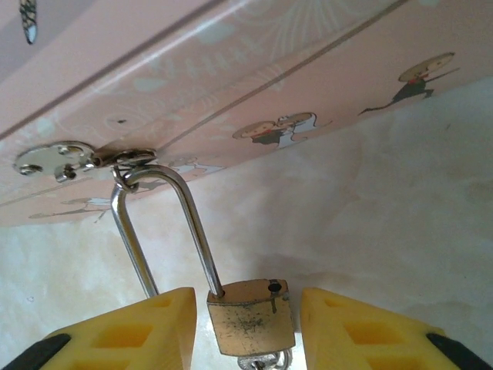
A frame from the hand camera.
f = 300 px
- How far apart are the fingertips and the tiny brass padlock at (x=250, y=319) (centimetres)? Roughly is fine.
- 2 cm
